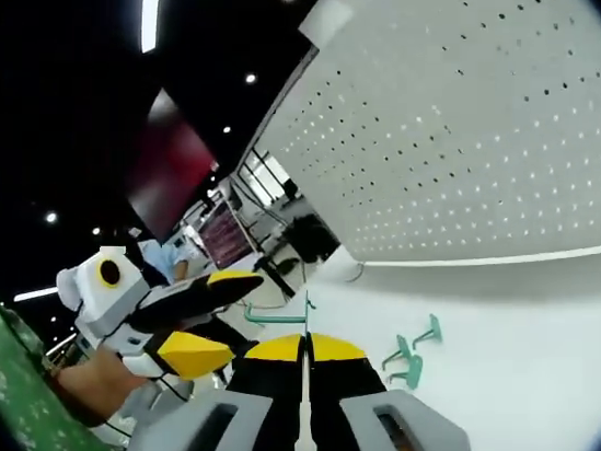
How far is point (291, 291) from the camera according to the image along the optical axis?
972 mm

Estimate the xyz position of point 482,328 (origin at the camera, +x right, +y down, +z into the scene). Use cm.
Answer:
(21.6, 12.4, 19.2)

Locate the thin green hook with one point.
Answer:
(280, 319)

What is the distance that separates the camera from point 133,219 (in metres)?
4.277

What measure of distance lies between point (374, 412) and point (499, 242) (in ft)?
1.006

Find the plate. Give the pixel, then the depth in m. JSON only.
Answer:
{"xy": [477, 122], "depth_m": 0.167}

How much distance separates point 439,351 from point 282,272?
3.283 m

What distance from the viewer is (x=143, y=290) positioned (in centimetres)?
18.3

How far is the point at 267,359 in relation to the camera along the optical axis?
0.080 metres

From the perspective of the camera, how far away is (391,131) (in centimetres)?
25.7

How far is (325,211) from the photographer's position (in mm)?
493

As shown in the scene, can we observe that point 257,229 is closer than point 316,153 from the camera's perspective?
No

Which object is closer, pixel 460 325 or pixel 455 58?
pixel 455 58

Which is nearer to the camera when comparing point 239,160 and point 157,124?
point 157,124

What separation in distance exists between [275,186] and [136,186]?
499.4 cm

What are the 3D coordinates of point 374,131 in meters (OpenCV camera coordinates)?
(0.097, -0.123, 0.275)

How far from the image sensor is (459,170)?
8.68 inches

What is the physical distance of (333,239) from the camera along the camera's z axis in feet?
8.630

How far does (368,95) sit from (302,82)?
0.107m
